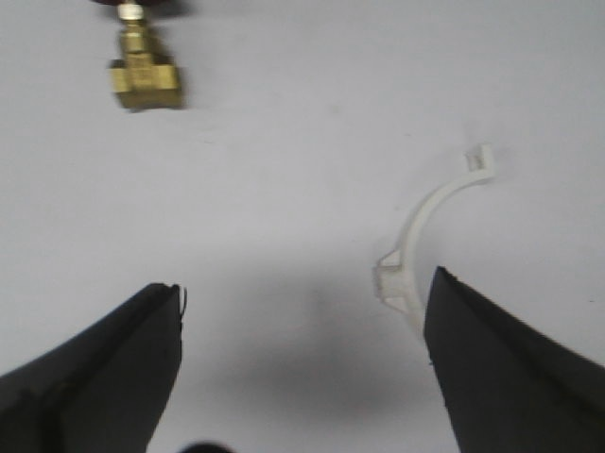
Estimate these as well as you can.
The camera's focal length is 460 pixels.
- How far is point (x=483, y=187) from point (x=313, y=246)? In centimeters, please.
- About 10.6 centimeters.
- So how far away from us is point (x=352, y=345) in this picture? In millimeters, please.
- Roughly 253 millimeters.
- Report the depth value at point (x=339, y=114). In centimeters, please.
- It's 27.4 centimeters away.
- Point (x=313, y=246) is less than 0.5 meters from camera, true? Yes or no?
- Yes
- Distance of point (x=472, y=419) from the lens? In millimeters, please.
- Looks like 94 millimeters.
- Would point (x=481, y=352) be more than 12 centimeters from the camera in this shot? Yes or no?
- No
